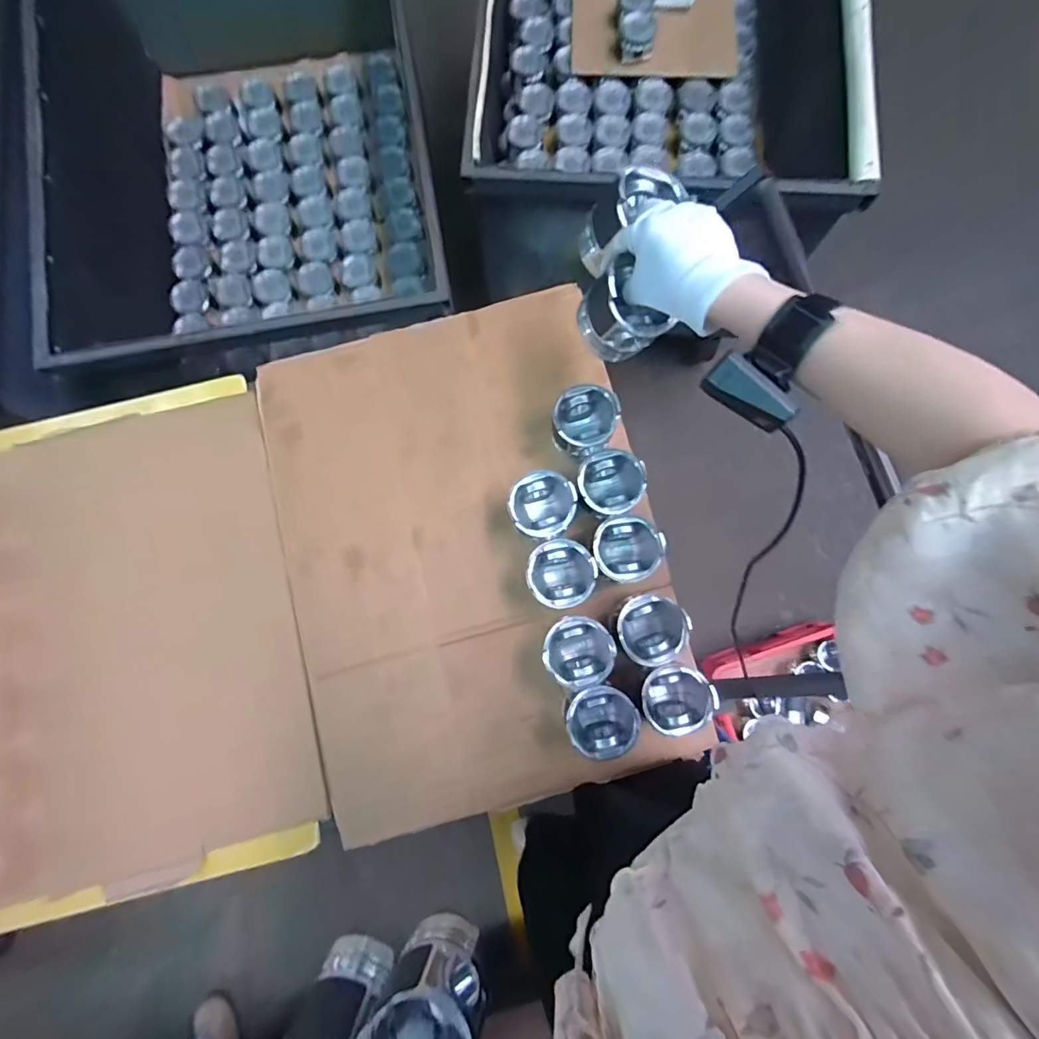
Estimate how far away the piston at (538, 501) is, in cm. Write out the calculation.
Edges: (507, 505), (577, 505)
Physical size: about 9.1 cm
Size in the image = 577 - 507 = 70 px
Focal length: about 480 px
Depth = focal length * physical size / size in the image = 480 * 9.1 / 70 = 62.4 cm
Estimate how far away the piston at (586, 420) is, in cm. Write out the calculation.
Edges: (583, 384), (583, 456)
Physical size: about 9.4 cm
Size in the image = 456 - 384 = 72 px
Depth = focal length * physical size / size in the image = 480 * 9.4 / 72 = 62.7 cm
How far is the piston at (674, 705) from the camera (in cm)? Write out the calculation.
Edges: (641, 702), (718, 702)
Physical size: about 9.4 cm
Size in the image = 718 - 641 = 77 px
Depth = focal length * physical size / size in the image = 480 * 9.4 / 77 = 58.6 cm
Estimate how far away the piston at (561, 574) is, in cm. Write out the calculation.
Edges: (525, 574), (598, 574)
Physical size: about 9.2 cm
Size in the image = 598 - 525 = 73 px
Depth = focal length * physical size / size in the image = 480 * 9.2 / 73 = 60.5 cm
